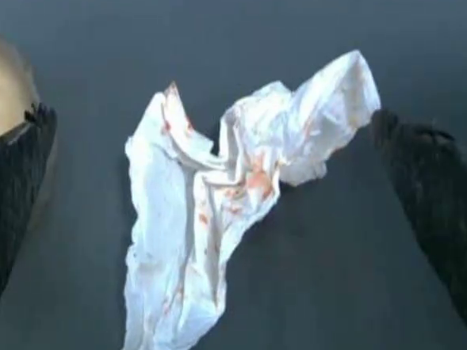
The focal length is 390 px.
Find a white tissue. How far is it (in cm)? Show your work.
Location: (197, 199)
Endpoints: (136, 130), (256, 221)
Size in pixels = sqrt((256 - 136)^2 + (221 - 130)^2) = 151 px
Actual size ≈ 6.2 cm
Depth = focal length * actual size / size in pixels = 390 * 6.2 / 151 = 16.0 cm
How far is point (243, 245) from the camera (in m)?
0.18
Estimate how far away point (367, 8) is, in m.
0.24
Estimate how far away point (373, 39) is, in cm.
23.0
